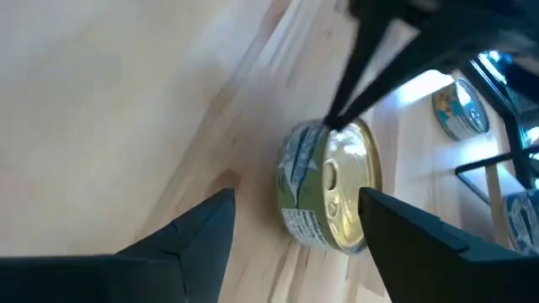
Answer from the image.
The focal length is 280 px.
- You're trying to reach the tin at (x=328, y=185). Move left or right?
- Right
- What's the along-axis gap between the gripper tips and the tin at (x=328, y=185)?
- About 4.0 cm
